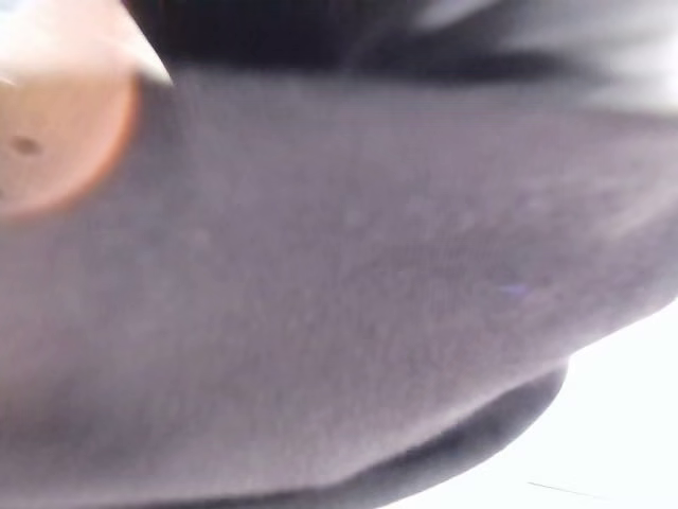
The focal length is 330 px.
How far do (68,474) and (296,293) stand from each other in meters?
0.065

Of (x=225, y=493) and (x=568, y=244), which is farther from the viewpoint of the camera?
(x=568, y=244)

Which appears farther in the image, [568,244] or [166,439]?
[568,244]

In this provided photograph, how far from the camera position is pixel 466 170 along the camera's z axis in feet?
0.367

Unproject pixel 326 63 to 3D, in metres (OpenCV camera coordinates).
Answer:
(-0.006, -0.063, 0.100)

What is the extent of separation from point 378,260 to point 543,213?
63 mm

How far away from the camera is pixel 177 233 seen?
0.306ft

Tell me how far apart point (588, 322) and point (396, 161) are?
8.3cm

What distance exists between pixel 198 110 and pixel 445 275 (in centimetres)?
8.8

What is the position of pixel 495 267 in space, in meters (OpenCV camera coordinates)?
(0.049, -0.002, 0.109)

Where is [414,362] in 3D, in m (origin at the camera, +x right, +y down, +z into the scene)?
(0.020, 0.025, 0.095)

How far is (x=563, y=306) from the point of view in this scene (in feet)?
0.365

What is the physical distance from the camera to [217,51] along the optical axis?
9.1 cm

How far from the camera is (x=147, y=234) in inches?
3.61

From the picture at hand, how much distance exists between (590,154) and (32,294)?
179mm

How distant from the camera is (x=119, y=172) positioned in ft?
0.303

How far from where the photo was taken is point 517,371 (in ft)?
0.340

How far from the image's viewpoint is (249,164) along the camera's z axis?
3.87 inches

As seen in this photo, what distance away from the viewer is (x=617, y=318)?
0.112m

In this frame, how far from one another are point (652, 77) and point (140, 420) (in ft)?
0.633
